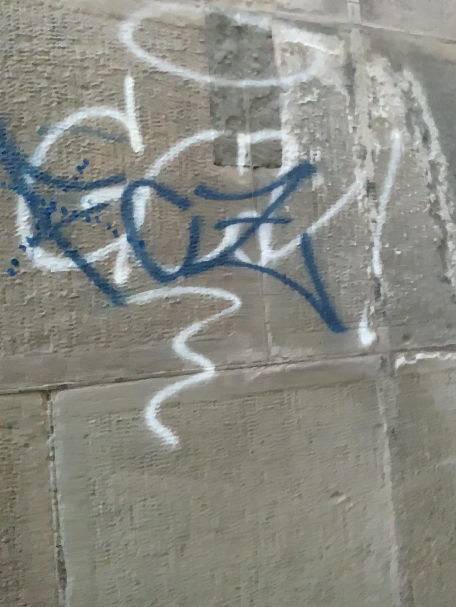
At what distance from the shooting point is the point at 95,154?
112cm

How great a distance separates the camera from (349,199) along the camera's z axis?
4.38ft

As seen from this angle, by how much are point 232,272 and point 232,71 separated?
19.9 inches

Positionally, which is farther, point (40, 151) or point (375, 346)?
point (375, 346)

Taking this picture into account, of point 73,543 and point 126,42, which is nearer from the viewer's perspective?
point 73,543

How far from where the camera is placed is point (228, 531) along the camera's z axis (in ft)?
3.78

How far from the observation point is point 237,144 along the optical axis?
124cm

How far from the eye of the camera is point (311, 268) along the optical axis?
1277 mm

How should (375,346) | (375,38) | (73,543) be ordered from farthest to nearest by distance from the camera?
(375,38)
(375,346)
(73,543)

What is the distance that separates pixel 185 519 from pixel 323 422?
0.40m

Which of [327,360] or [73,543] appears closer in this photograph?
[73,543]

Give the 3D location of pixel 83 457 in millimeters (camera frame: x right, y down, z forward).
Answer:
(-303, 340, 1064)

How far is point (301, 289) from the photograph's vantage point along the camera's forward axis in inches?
49.8

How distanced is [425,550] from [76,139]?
1346 millimetres

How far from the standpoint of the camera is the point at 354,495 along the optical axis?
127cm

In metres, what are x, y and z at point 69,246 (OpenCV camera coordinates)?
(-0.34, -0.11, 1.09)

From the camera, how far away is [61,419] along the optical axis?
3.47 feet

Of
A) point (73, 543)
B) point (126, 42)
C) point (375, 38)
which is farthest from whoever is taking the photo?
point (375, 38)

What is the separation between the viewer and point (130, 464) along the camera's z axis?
1.09 m

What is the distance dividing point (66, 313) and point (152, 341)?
19 centimetres

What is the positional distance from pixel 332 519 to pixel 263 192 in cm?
83

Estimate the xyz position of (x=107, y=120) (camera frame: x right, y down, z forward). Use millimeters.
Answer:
(-271, -397, 1137)

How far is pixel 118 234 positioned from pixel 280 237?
40cm
